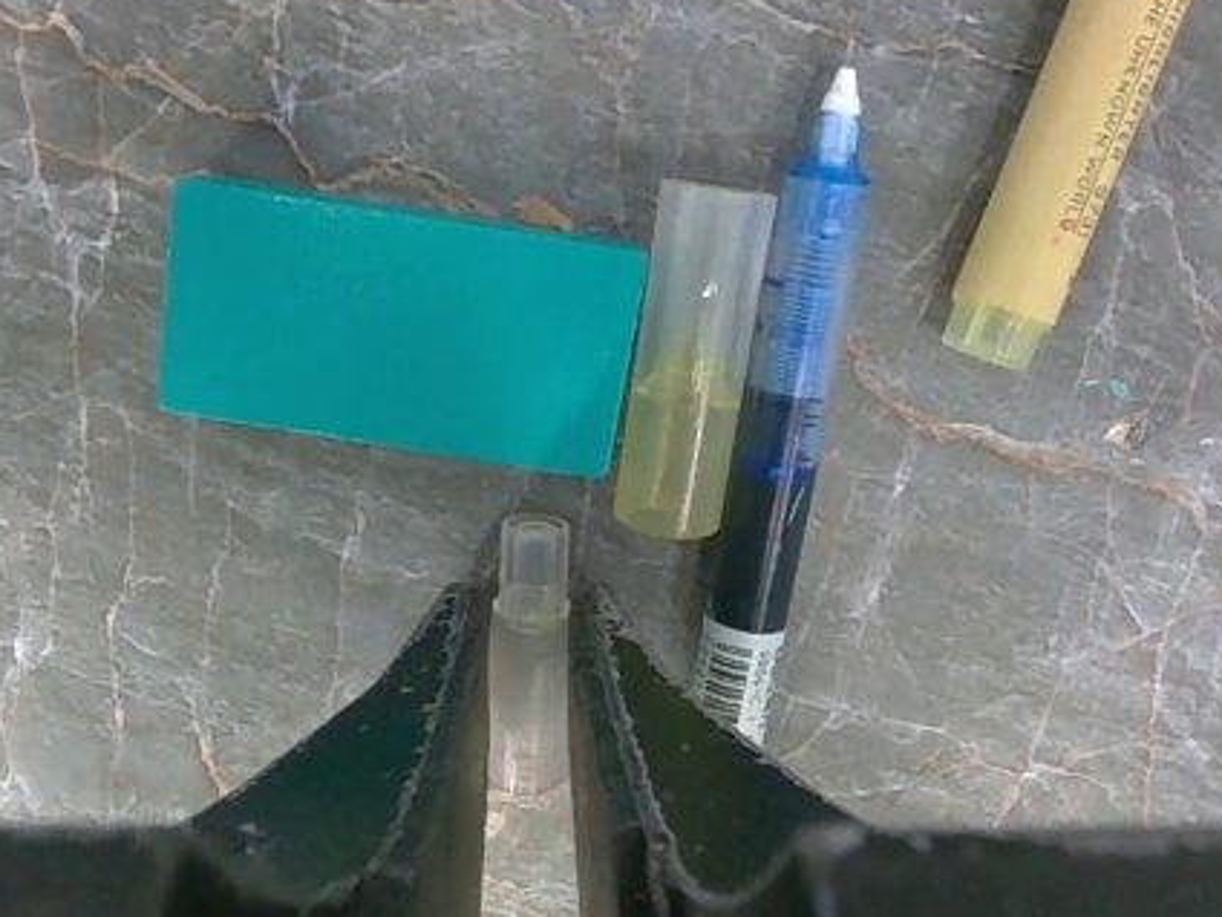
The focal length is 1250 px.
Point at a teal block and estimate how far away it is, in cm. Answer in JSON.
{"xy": [373, 321], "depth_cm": 13.1}
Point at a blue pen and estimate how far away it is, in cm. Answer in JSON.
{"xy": [822, 206], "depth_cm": 13.1}
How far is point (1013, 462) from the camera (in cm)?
14.8
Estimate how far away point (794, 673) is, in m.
0.156
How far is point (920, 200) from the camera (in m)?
0.140
